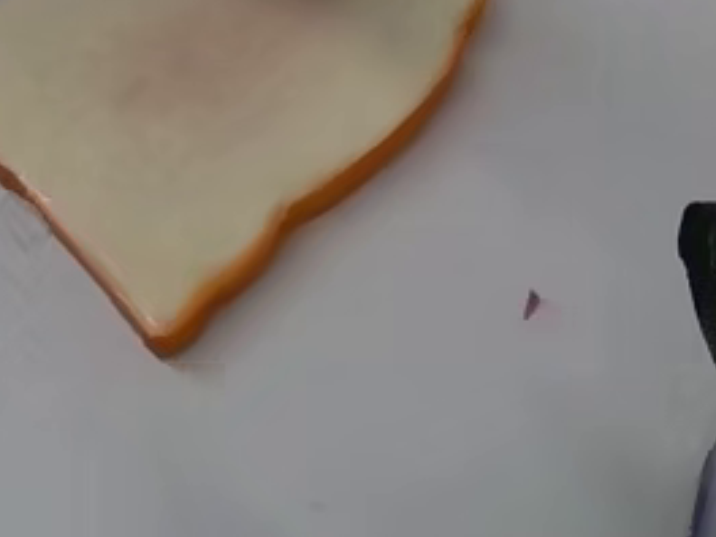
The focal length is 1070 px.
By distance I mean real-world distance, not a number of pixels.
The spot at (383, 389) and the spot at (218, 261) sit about 45 millimetres from each other.
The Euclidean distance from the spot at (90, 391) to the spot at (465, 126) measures 108 millimetres.
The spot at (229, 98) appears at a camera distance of 259 millimetres.
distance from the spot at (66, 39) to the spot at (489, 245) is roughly 121 millimetres
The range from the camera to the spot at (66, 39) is 268 millimetres.
